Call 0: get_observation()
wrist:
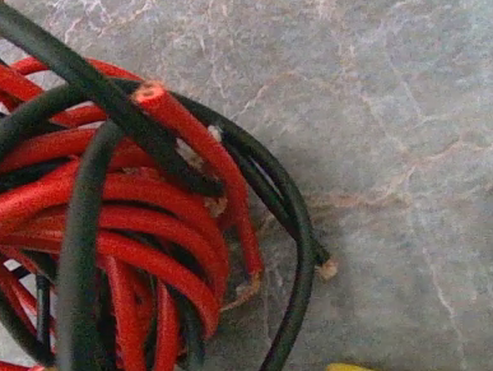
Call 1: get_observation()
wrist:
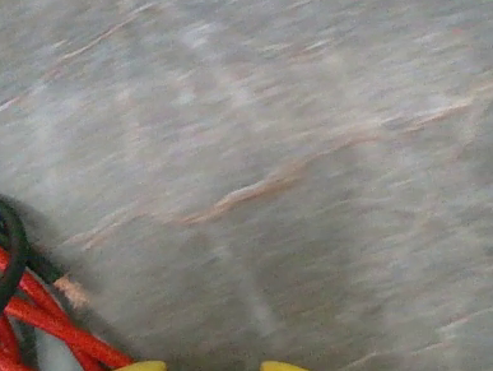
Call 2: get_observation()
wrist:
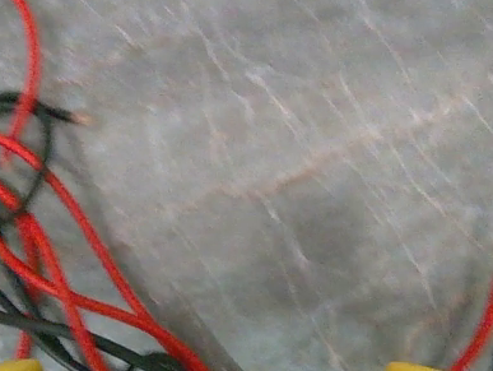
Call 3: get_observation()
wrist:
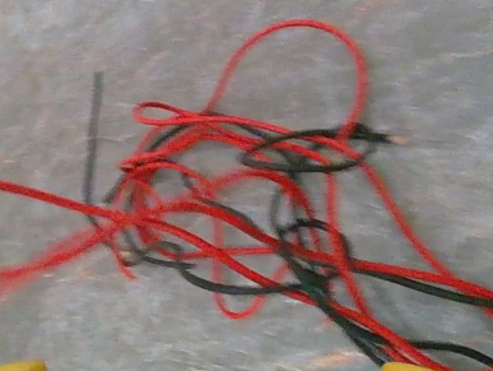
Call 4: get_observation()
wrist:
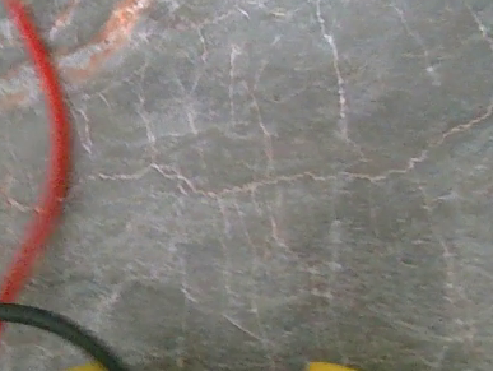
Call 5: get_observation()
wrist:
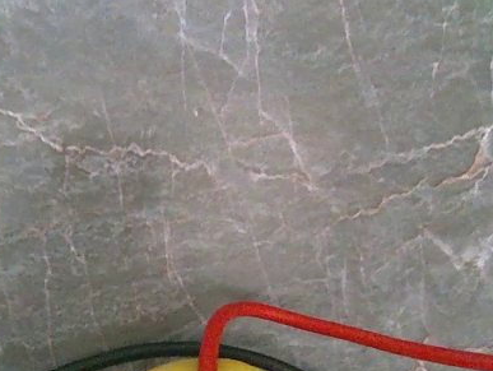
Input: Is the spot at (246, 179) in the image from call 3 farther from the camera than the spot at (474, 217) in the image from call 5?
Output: yes
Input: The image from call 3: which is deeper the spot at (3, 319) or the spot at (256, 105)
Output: the spot at (3, 319)
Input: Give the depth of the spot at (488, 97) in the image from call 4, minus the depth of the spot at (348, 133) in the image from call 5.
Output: -0.028 m
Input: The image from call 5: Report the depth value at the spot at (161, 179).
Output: 0.110 m
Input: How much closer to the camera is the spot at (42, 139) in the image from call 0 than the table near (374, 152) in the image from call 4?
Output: 0.028 m
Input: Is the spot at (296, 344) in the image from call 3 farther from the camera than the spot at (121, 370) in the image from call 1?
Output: yes
